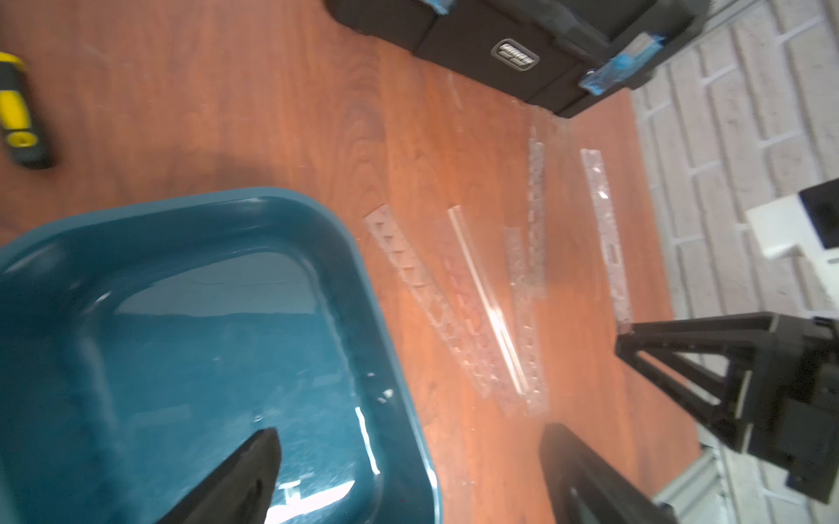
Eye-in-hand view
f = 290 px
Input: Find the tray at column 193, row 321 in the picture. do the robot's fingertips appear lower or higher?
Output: Lower.
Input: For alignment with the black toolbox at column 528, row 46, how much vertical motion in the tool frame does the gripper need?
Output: 14.5 cm up.
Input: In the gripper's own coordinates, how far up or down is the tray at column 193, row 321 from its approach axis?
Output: 2.6 cm down.
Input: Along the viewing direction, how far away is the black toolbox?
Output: Around 31.2 cm.
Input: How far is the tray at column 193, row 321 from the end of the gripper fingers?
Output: Around 17.1 cm.
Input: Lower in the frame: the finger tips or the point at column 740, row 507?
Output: The point at column 740, row 507.
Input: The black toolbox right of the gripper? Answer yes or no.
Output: Yes.
